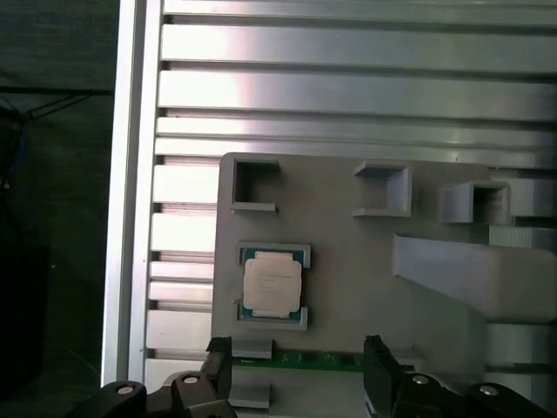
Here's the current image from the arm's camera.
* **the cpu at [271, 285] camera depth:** 26.0 centimeters
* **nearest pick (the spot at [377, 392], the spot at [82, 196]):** the spot at [377, 392]
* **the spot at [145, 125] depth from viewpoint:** 28.8 centimeters
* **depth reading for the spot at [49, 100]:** 107.0 centimeters
